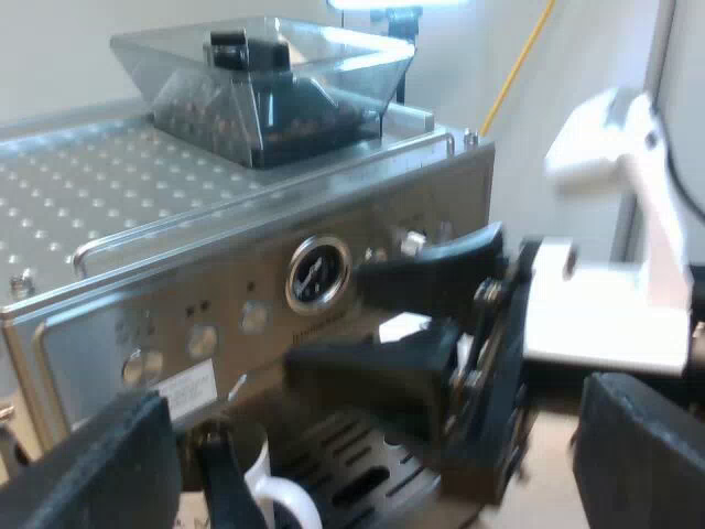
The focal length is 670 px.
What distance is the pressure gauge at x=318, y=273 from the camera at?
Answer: 36.2 centimetres.
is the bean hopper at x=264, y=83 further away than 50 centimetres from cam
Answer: No.
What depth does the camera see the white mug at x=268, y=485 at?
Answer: 41.9 centimetres.
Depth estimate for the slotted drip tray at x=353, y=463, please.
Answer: 54.4 centimetres.
